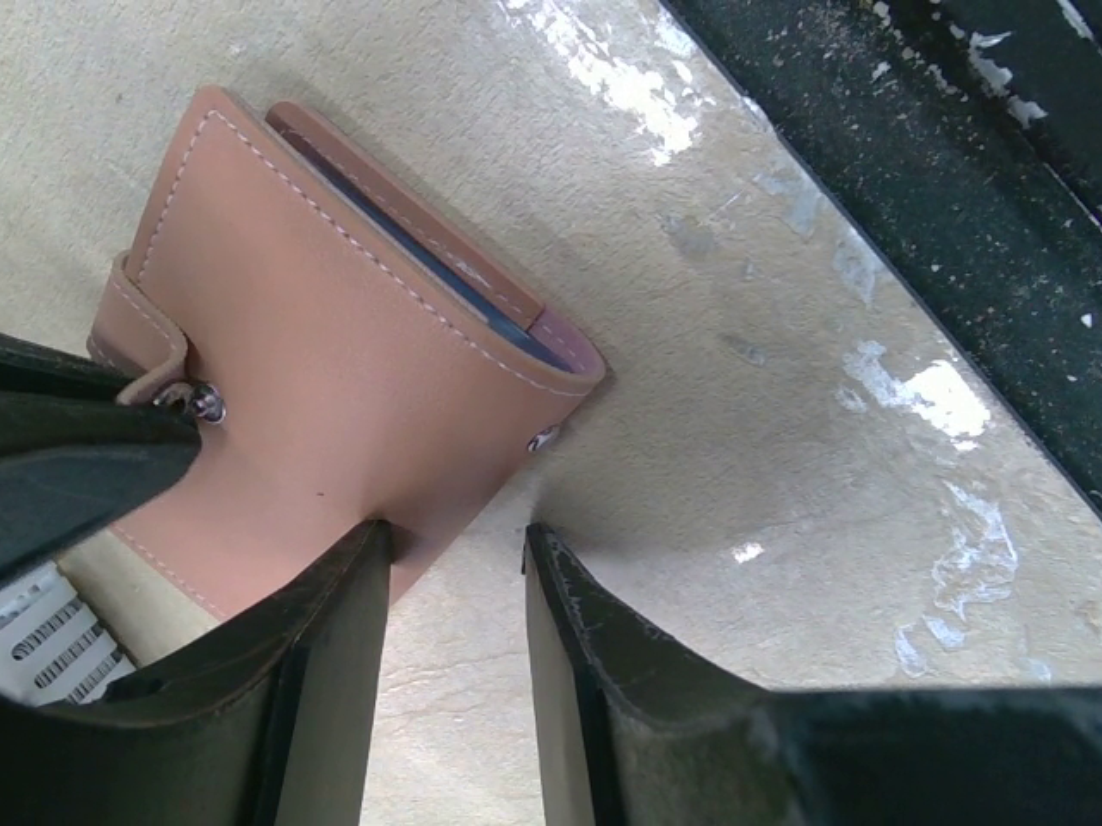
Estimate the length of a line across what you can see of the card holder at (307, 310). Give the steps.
True size ≈ 7.7 cm
Edge pixels: (130, 252), (462, 528)
Apparent size = √((462 - 130)² + (528 - 252)²) = 432 px
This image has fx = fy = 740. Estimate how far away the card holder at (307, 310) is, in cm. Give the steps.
Depth = focal length × true size / apparent size = 740 × 7.7 / 432 = 13.2 cm
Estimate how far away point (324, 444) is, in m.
0.14
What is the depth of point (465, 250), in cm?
12.6
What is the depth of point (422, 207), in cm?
12.6
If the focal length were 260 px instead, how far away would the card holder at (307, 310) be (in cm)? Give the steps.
Depth = focal length × true size / apparent size = 260 × 7.7 / 432 = 4.6 cm
